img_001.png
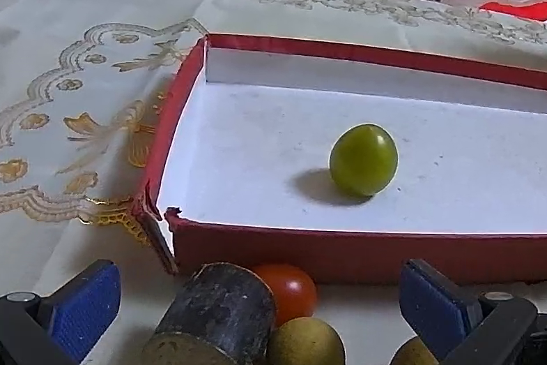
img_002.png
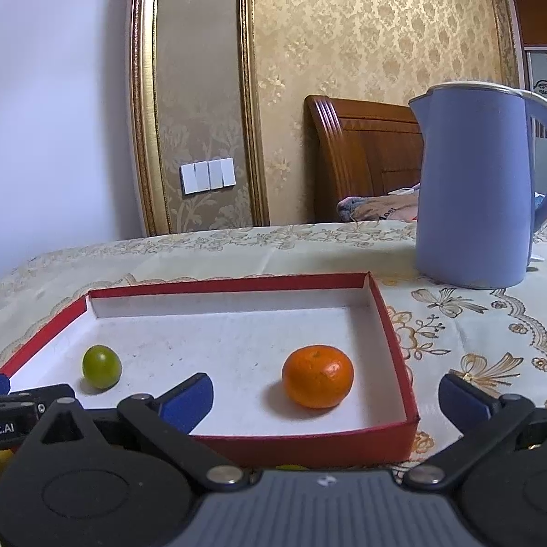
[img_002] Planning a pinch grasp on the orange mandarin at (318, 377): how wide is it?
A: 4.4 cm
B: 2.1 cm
A: 4.4 cm
